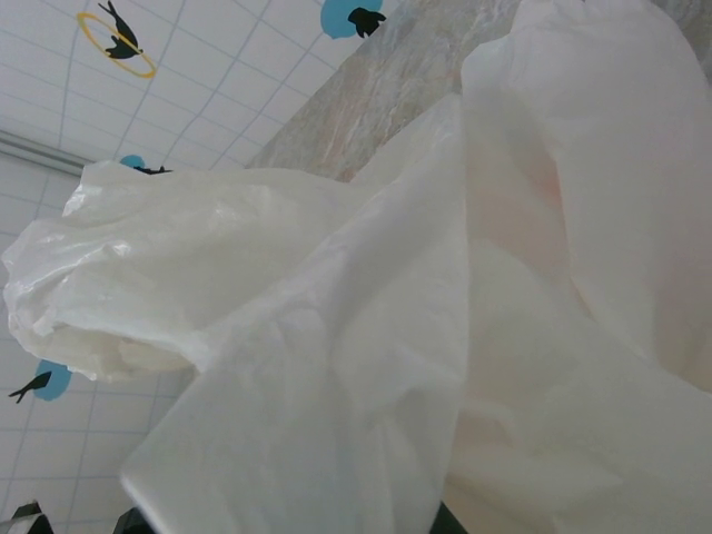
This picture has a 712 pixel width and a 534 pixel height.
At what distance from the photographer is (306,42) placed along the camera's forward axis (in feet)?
1.83

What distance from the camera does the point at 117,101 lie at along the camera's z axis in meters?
0.67

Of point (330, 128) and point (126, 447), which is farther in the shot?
point (126, 447)

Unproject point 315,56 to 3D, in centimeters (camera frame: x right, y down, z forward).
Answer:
(-6.0, -28.3, 57.9)

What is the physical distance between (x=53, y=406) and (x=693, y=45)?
35.27 inches

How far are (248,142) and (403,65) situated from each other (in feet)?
1.29

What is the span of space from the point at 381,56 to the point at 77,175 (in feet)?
2.12

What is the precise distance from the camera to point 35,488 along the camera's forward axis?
664 mm

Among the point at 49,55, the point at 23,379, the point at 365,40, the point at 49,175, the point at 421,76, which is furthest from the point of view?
the point at 49,175

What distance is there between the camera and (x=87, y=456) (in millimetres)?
712

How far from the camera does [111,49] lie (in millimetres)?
581

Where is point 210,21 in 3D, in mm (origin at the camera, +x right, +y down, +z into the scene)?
(-186, -306, 535)

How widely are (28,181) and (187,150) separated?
28.7cm

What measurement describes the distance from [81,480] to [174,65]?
0.67 m

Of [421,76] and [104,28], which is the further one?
[104,28]

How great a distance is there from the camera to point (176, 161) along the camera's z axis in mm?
816

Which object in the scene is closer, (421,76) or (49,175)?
(421,76)

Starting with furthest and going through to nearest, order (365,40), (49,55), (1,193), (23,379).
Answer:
1. (1,193)
2. (23,379)
3. (49,55)
4. (365,40)

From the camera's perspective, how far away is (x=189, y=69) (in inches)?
23.97

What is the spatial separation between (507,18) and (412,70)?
111mm

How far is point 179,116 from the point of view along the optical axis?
698 millimetres

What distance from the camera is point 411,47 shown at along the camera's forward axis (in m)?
0.44

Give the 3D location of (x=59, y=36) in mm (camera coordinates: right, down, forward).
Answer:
(-393, -302, 562)
